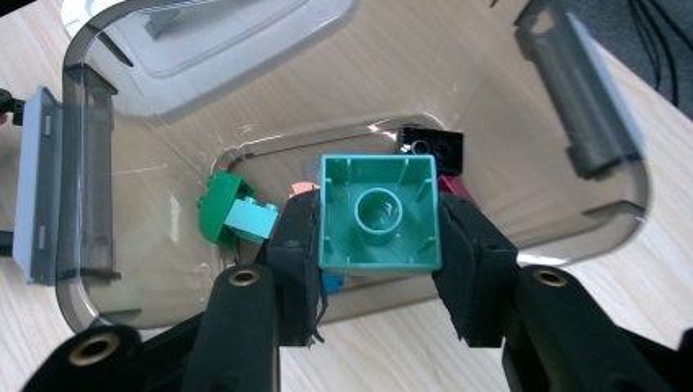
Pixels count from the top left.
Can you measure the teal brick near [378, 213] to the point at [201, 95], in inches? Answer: 9.6 in
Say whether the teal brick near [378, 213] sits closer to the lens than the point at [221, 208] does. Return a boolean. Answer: true
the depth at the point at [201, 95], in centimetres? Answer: 29.1 cm
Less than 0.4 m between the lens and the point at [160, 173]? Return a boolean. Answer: true
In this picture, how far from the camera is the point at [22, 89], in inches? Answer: 11.9 in
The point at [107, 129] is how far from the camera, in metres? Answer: 0.168 m
